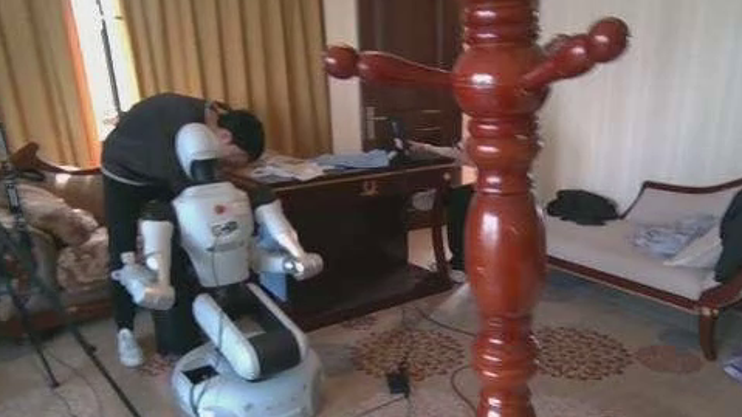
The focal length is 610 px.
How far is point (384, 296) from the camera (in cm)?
343.4
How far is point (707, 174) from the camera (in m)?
3.425
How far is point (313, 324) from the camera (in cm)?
314.6
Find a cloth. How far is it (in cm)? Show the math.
Pixel: (580, 206)
Edge pixels: (555, 199), (616, 217)
Apparent size = √((616 - 555)² + (217 - 199)²) = 64 px
True size ≈ 40.2 cm
Depth = focal length × true size / apparent size = 610 × 40.2 / 64 = 383.2 cm
